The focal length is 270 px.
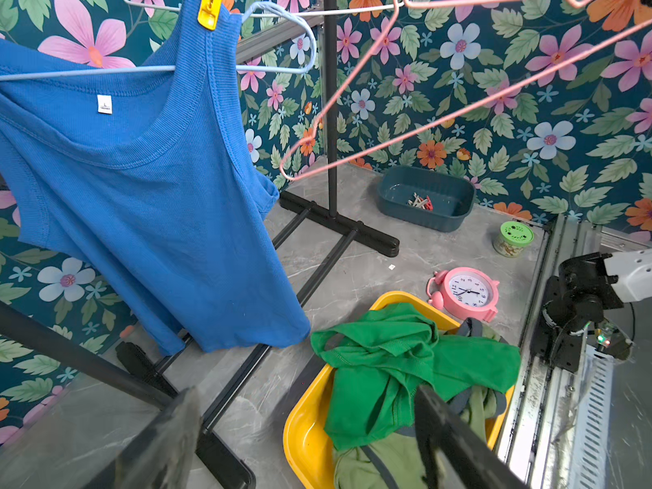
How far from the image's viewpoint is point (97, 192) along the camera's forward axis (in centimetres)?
29.0

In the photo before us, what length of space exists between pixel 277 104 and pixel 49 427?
0.86 m

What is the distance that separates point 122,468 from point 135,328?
28.27 inches

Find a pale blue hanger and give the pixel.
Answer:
(81, 73)

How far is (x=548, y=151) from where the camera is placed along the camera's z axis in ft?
2.37

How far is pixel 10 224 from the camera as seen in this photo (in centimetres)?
40.3

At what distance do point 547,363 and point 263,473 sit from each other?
548 mm

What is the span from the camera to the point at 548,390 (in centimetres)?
51.2

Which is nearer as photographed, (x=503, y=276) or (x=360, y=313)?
(x=360, y=313)

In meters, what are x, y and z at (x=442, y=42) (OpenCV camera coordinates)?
(0.287, -0.469, 0.699)

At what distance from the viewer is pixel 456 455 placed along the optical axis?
0.07 m

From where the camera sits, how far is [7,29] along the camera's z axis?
339mm

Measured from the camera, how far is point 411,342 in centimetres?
45.8

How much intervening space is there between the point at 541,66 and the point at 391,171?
0.40 m

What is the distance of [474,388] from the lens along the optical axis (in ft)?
1.43

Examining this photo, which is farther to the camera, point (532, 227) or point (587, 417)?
point (532, 227)

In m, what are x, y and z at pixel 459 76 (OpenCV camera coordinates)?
(0.341, -0.404, 0.726)
